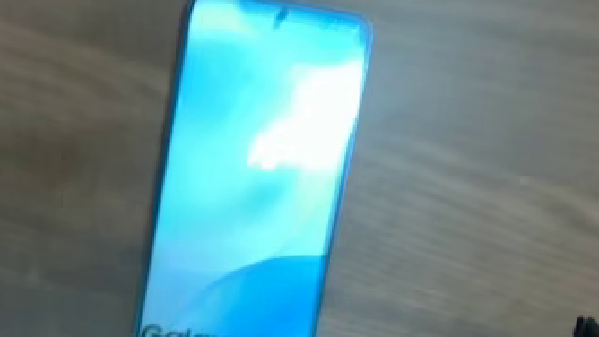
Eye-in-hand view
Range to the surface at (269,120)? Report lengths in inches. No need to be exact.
10 inches
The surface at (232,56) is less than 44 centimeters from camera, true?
Yes
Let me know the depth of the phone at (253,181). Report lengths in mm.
245 millimeters
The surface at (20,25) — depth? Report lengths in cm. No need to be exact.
24 centimeters
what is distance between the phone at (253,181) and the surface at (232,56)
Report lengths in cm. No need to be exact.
5 centimeters
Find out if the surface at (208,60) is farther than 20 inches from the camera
No
